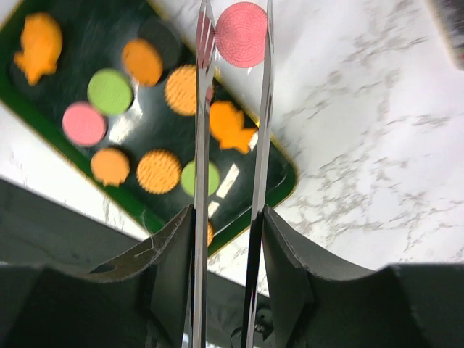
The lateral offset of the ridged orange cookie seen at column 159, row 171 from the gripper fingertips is 76 mm to the left.
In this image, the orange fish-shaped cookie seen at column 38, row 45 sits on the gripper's left.
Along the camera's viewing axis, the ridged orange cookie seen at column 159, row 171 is 314 mm out.
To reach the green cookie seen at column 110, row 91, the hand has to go left.
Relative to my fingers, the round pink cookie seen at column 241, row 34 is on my right.
